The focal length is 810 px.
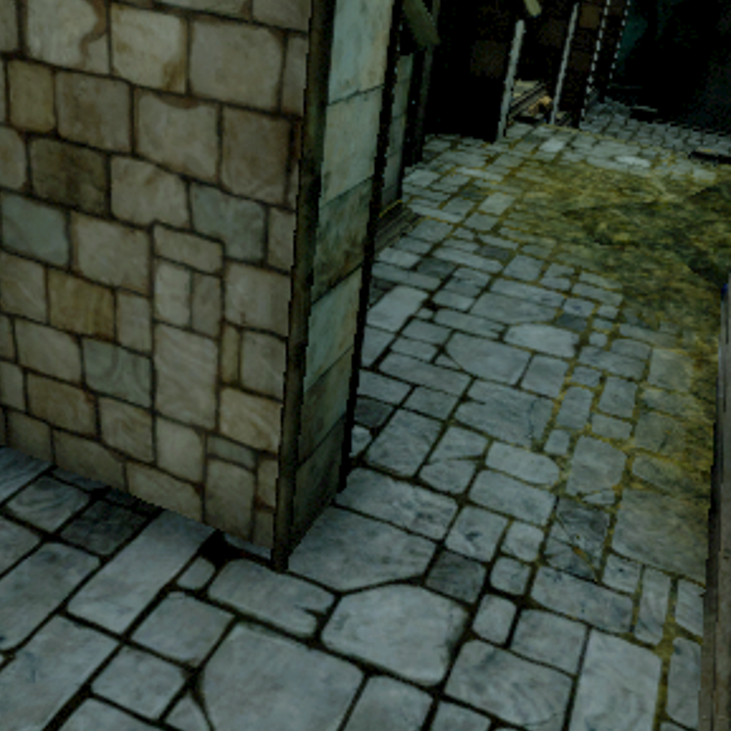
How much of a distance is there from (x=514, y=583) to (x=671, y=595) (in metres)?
1.09

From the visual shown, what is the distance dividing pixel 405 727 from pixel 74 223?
350 centimetres

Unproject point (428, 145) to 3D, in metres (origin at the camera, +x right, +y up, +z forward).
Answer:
(1.22, 4.17, 14.94)

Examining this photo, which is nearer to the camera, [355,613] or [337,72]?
[337,72]

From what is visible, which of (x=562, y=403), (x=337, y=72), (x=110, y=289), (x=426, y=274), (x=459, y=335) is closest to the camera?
(x=337, y=72)

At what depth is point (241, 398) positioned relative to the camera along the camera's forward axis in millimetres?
5065

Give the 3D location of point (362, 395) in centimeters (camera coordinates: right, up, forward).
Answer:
(-1, -25, 730)

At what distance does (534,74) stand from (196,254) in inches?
710

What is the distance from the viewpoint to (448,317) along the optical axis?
28.9 ft

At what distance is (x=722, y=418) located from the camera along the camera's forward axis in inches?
296

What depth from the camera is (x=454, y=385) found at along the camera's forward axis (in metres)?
7.60

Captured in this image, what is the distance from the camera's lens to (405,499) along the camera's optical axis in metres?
6.14

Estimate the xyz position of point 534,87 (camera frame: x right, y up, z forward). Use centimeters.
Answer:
(429, 702, 1971)

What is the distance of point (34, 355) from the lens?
5655 mm

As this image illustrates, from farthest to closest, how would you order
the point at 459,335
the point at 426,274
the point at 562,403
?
the point at 426,274 → the point at 459,335 → the point at 562,403

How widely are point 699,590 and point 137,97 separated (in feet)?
15.8

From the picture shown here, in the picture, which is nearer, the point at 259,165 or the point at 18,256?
the point at 259,165

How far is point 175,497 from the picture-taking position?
5.70m

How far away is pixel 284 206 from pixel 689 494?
4209 millimetres

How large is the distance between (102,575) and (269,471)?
1.20m

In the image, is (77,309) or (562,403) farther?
(562,403)

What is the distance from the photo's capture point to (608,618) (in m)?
5.32

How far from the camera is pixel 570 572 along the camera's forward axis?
5636 millimetres
